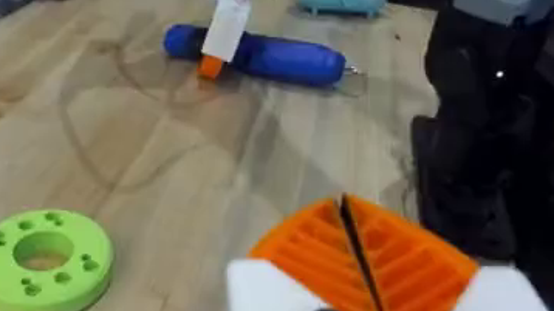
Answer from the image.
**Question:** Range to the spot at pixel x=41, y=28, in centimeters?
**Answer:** In camera coordinates, the spot at pixel x=41, y=28 has a depth of 67.8 centimeters.

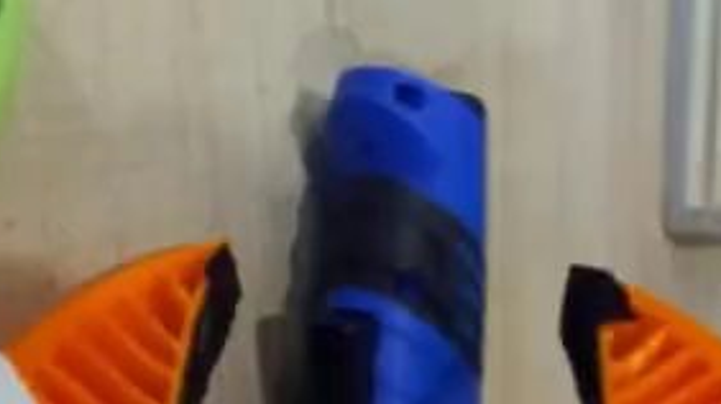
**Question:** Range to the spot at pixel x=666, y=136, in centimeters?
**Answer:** In camera coordinates, the spot at pixel x=666, y=136 has a depth of 33.1 centimeters.

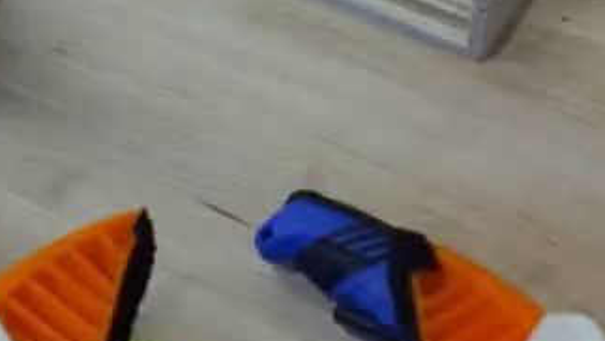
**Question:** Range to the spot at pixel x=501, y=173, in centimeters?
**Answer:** In camera coordinates, the spot at pixel x=501, y=173 has a depth of 37.4 centimeters.

